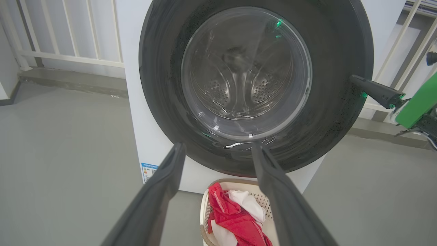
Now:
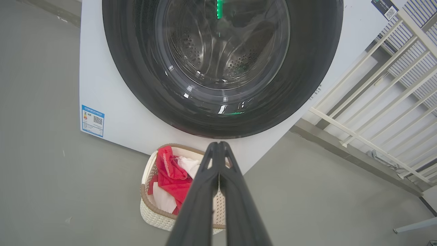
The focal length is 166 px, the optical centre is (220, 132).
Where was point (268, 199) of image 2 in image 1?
[339, 218]
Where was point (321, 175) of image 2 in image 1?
[400, 175]
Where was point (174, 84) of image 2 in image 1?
[209, 123]
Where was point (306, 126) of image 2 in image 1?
[361, 124]
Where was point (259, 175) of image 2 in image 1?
[321, 192]
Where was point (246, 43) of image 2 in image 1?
[265, 68]
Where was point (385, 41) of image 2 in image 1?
[420, 6]
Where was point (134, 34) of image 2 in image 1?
[167, 93]
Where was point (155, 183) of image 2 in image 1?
[212, 221]
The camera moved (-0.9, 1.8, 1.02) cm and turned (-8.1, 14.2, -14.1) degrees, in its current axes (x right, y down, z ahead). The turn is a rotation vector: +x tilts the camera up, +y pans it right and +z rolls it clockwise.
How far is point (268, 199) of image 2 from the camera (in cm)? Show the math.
Same point in image 1: (339, 218)
Lens distortion: small
Without the rotation = (339, 218) rotated by (8.1, -14.2, 14.1) degrees = (264, 200)
Shift in x = 264 - 268 = -4 px, too small to triangulate
Estimated depth ~ 78.8 cm
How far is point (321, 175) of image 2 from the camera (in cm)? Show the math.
Same point in image 1: (400, 175)
Lens distortion: too large to triangulate
Estimated depth ~ 122.1 cm
